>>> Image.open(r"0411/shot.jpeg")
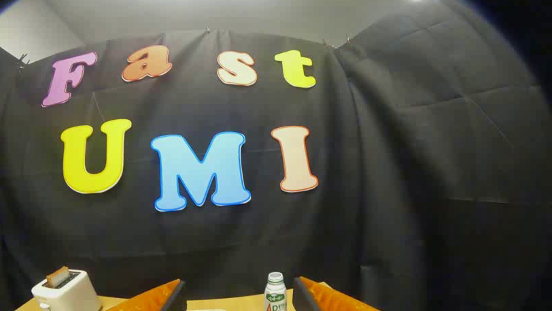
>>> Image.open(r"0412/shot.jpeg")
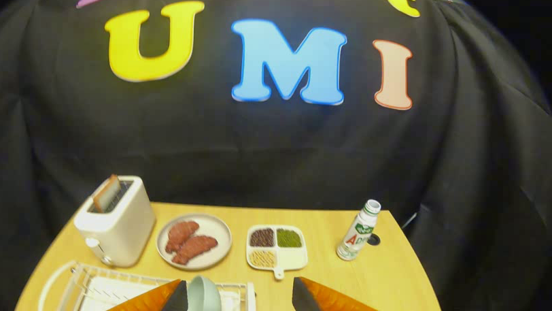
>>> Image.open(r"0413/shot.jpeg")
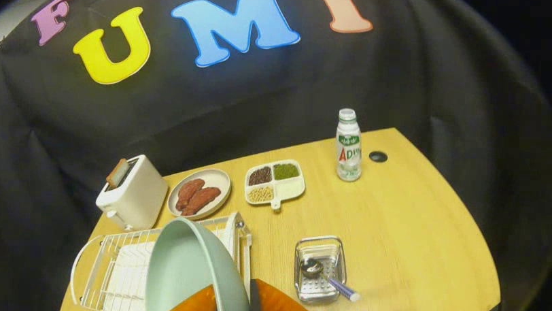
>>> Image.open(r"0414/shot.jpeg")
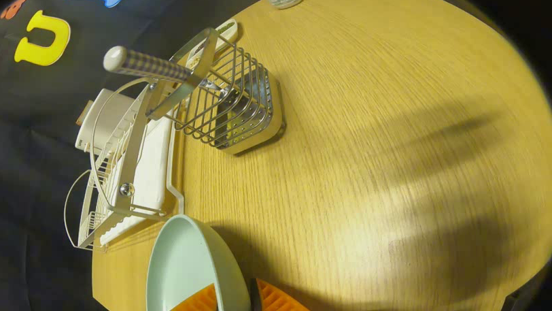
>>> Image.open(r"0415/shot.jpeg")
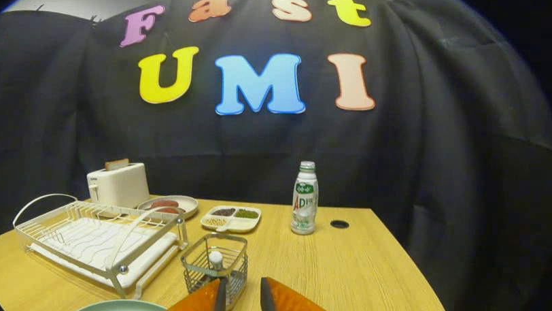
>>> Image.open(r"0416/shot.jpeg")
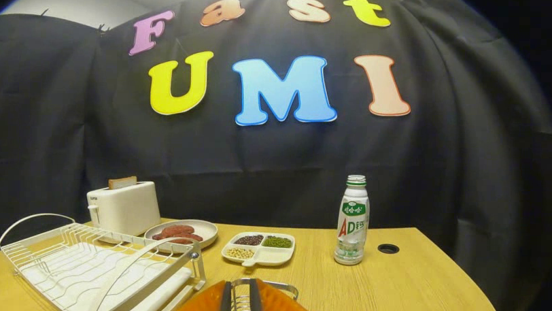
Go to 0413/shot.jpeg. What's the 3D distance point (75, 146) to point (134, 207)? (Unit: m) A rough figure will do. around 0.53 m
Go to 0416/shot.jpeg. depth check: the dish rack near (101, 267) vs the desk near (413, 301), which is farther the dish rack
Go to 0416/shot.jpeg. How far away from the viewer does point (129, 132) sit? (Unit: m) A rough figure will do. around 0.79 m
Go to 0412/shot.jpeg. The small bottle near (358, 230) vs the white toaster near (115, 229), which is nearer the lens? the white toaster
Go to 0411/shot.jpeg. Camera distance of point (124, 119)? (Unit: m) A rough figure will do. around 0.66 m
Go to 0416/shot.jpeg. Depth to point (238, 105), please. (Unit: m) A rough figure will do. around 0.75 m
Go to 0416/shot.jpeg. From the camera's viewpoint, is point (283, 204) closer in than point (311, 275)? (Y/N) N
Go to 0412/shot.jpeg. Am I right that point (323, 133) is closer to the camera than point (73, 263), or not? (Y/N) N
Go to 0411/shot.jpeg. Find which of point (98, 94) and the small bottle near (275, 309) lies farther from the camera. point (98, 94)
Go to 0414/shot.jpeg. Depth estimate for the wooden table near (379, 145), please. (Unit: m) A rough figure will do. around 0.14 m
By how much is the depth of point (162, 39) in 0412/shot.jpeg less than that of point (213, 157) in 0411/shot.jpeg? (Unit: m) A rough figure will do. 0.26 m
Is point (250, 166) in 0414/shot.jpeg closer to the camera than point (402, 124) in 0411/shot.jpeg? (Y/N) Y
